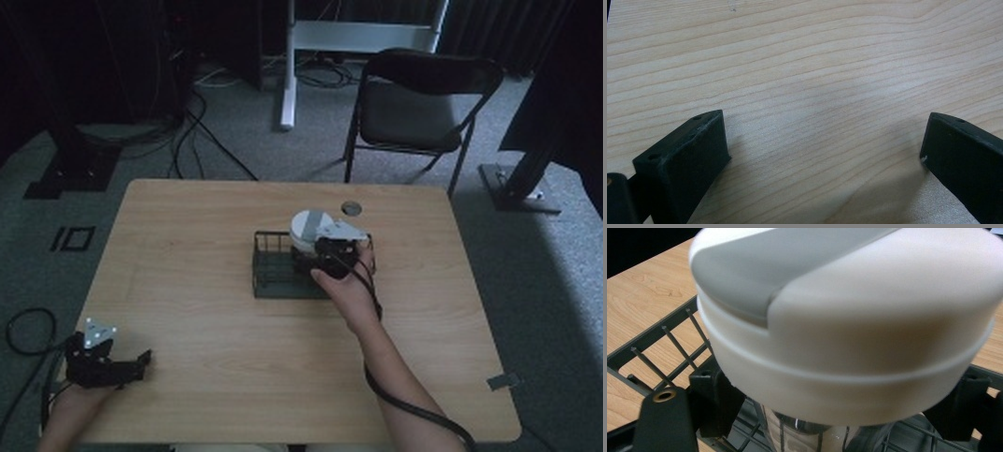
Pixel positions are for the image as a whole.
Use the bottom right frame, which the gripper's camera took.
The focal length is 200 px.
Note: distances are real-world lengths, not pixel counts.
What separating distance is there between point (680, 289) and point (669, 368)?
6.27 inches

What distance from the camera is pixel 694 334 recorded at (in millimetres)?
262

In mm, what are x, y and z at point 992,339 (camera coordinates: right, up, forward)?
(230, 1, 246)

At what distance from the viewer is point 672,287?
13.17 inches

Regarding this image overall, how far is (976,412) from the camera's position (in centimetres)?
7.0

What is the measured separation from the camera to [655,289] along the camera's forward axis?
0.330 m

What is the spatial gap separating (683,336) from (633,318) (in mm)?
93

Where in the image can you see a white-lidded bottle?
(840,321)

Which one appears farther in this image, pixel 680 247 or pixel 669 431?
pixel 680 247

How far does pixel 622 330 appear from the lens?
0.270 m

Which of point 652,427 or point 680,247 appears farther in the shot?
point 680,247

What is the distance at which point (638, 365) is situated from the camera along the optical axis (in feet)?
0.760

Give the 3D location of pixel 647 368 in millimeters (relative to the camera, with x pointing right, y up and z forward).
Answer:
(-178, -32, 229)

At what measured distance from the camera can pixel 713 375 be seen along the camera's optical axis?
0.069m

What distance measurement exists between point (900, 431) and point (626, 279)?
0.474 metres

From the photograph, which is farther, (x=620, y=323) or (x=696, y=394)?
(x=620, y=323)

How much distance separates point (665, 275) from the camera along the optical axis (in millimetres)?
360

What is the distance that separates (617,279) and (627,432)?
1.403 feet
